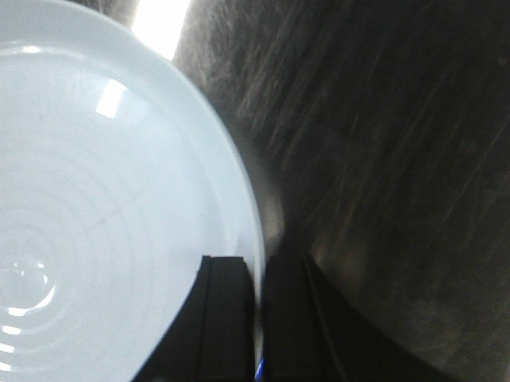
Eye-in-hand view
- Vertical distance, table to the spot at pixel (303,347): 6 centimeters
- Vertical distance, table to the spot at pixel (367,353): 7 centimeters
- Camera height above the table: 14 centimeters
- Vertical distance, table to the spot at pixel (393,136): 0 centimeters
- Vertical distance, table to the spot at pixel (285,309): 5 centimeters
